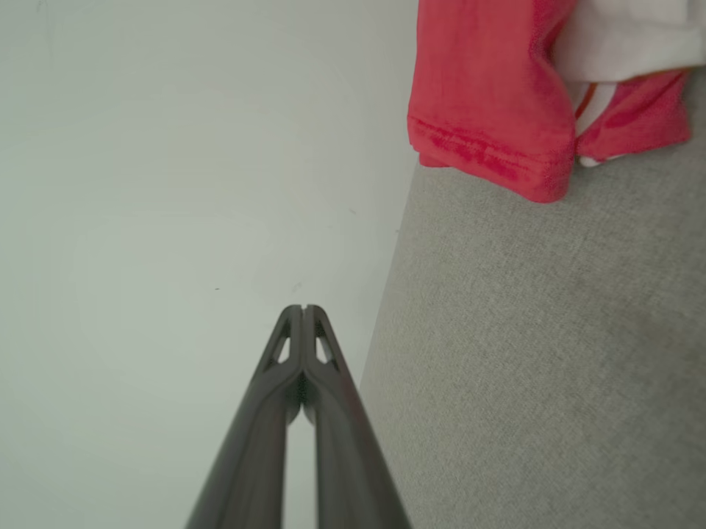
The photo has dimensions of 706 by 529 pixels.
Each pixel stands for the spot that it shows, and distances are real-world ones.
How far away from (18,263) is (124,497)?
1.207 ft

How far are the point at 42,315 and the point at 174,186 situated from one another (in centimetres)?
24.2

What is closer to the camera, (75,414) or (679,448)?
(679,448)

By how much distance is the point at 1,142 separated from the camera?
342 mm

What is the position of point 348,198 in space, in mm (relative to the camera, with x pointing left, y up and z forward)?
(5, 72, 394)

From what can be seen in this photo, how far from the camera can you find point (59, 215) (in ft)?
1.213

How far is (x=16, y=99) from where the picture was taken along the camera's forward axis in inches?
13.05

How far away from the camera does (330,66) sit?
0.356 m

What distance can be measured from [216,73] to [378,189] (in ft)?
0.661

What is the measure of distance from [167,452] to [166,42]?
505 mm

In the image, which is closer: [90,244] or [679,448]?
[679,448]

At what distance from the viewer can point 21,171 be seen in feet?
1.156

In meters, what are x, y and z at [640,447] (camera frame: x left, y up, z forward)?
(-0.102, -0.066, 0.139)

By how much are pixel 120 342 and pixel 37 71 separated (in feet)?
1.028

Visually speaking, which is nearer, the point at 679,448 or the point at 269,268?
the point at 679,448

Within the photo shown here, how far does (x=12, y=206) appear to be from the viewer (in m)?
0.362

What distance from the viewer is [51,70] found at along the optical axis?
32.8 centimetres

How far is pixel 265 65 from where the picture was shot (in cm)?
34.9

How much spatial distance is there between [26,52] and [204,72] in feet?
0.612

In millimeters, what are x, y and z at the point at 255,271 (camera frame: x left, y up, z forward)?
(111, -8, 408)

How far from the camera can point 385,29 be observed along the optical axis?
0.358 meters
